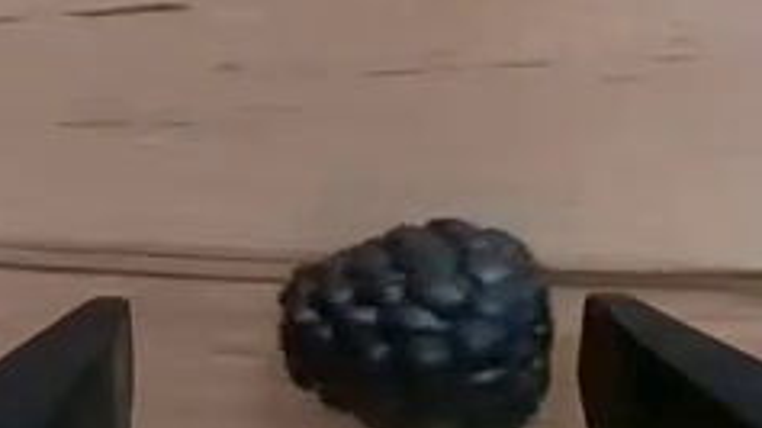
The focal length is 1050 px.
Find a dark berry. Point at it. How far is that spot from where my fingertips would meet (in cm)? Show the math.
Where the fingertips would meet: pixel (373, 337), depth ≈ 10.9 cm
Dark berry: pixel (419, 329), depth ≈ 10.5 cm
Ahead = object depth - fingertip depth = 10.5 - 10.9 = -0.4 cm
Right of the fingertips ≈ 0.4 cm
Down from the fingertips ≈ -0.1 cm
Straight-line distance = sqrt(ahead^2 + right^2 + down^2) = sqrt((-0.4)^2 + 0.4^2 + (-0.1)^2) = 0.6 cm
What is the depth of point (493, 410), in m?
0.109
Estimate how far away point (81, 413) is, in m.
0.084
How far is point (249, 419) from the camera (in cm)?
12.1
